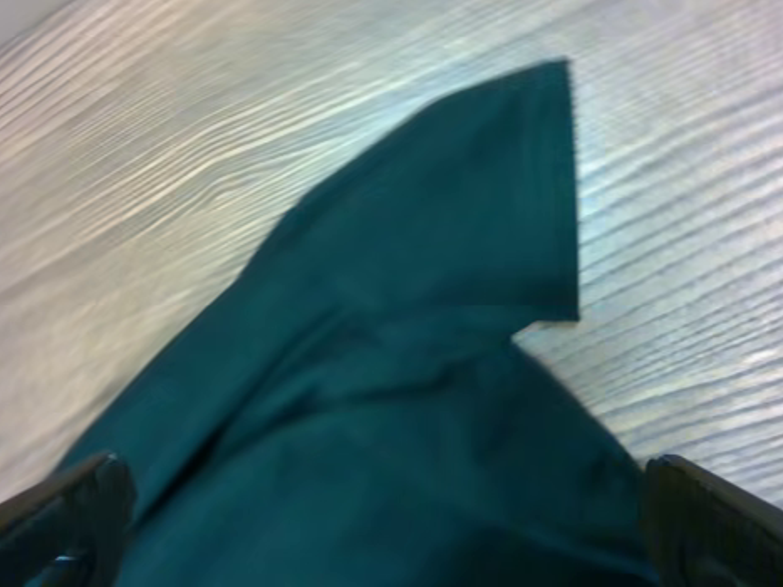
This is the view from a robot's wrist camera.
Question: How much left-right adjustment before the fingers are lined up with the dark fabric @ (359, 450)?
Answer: left 16 mm

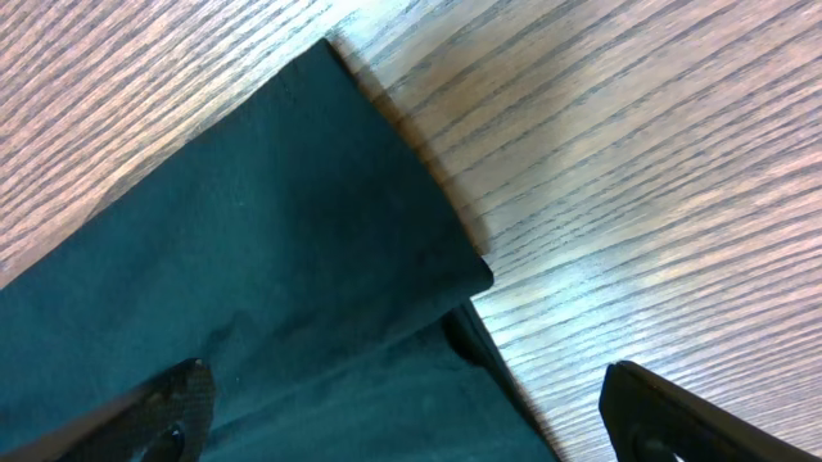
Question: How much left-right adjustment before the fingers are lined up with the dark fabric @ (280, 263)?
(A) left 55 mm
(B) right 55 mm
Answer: A

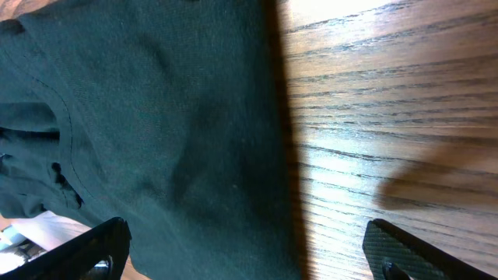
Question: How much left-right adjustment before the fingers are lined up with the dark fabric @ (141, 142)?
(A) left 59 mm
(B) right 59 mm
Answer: A

